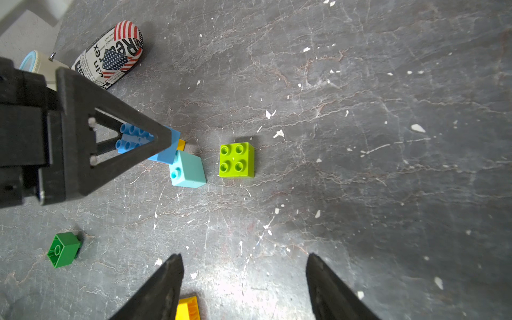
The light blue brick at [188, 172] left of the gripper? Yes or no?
yes
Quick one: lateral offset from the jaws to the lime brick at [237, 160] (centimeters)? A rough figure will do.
The side offset from the fingertips to the lime brick at [237, 160] works out to 1 centimeter left.
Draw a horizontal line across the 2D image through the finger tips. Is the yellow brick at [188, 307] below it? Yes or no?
Yes.
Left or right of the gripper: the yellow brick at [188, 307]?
Relative to the end effector, the yellow brick at [188, 307] falls on the left.
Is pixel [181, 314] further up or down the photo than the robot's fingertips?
In the photo, pixel [181, 314] appears further down.
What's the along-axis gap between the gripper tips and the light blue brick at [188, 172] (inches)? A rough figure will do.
The along-axis distance from the fingertips to the light blue brick at [188, 172] works out to 4 inches.
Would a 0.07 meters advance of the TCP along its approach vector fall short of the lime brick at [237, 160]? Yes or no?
yes
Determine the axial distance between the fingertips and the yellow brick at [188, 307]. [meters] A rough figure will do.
In the pointing direction, the distance still to close between the jaws and the yellow brick at [188, 307] is 0.03 meters.
